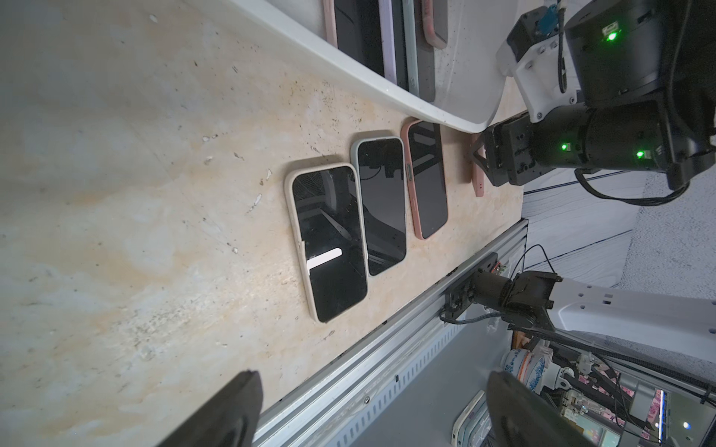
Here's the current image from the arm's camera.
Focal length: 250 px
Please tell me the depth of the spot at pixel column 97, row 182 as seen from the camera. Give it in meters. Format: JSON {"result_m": 0.144}
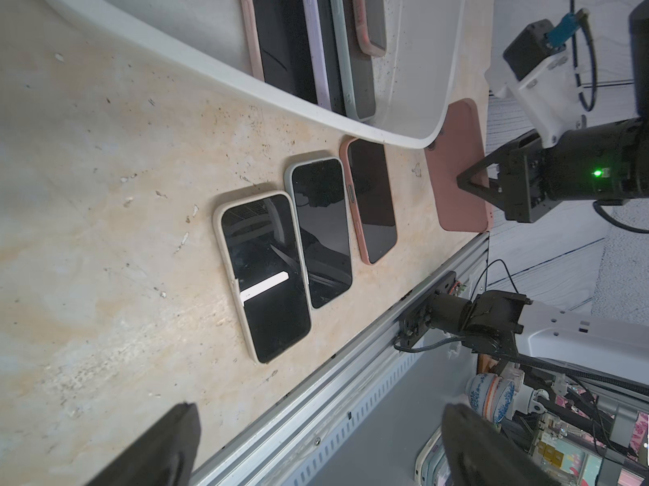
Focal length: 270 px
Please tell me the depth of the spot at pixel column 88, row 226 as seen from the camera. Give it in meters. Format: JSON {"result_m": 0.162}
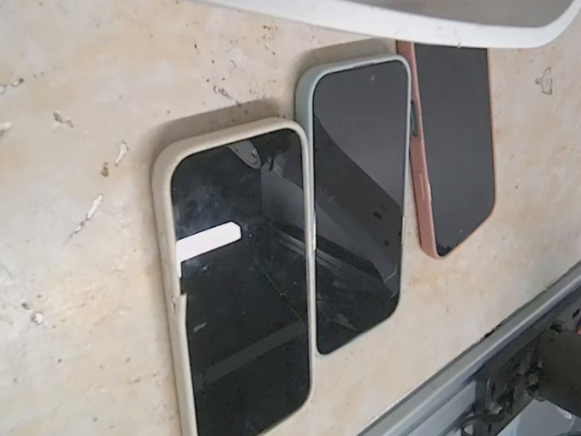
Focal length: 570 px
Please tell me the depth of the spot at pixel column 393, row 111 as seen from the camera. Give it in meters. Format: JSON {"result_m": 0.303}
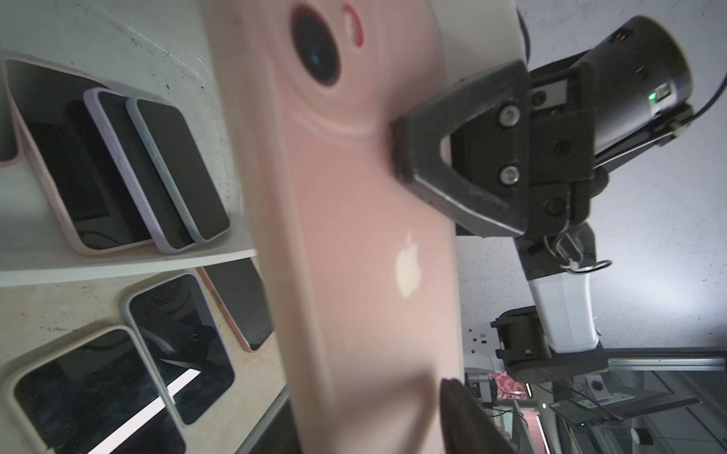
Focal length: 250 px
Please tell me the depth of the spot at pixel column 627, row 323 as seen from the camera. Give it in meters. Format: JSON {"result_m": 0.702}
